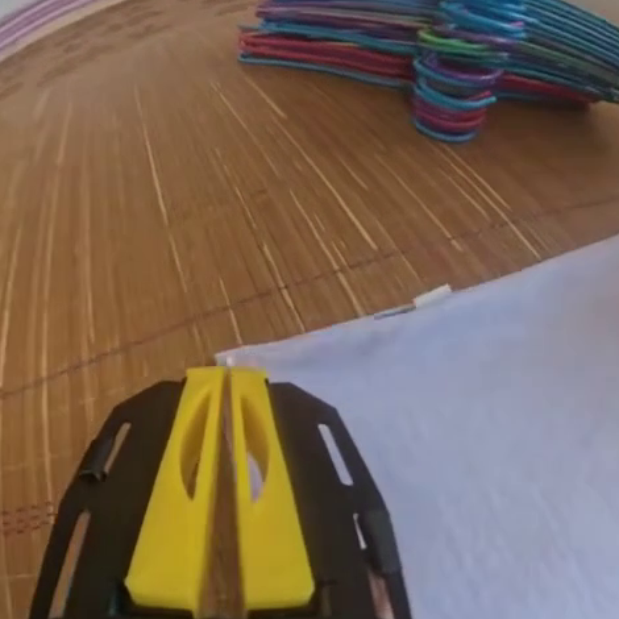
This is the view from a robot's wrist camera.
Question: Work out how far pixel (432, 162) is from the camera's viewpoint. Tell me briefly.
Answer: The distance from the camera to pixel (432, 162) is 33.8 cm.

Question: Estimate the camera's range to pixel (212, 185). Tell me briefly.
Answer: The camera sees pixel (212, 185) at a depth of 33.2 cm.

Question: what's the real distance pixel (420, 103) to pixel (265, 145)
Tell me briefly.
Answer: The actual distance between pixel (420, 103) and pixel (265, 145) is close to 16.0 cm.

Question: Depth of pixel (420, 103) from the viewer? Tell me briefly.
Answer: From where the picture was taken, pixel (420, 103) is about 33.9 cm away.

Question: Could you estimate how far pixel (215, 200) is from the camera? Tell me briefly.
Answer: Looking through the camera, pixel (215, 200) is about 31.8 cm away.

Question: depth from camera for pixel (310, 548)
Tell me briefly.
Answer: Pixel (310, 548) is at a depth of 6.3 cm.

Question: between pixel (265, 145) and pixel (509, 556) which is further from camera
Tell me briefly.
Answer: Given pixel (265, 145) and pixel (509, 556), the farther one from the lens is pixel (265, 145).

Question: how far between pixel (212, 185) and pixel (509, 556)
Tell me briefly.
Answer: The real-world distance between pixel (212, 185) and pixel (509, 556) is approximately 35.0 cm.

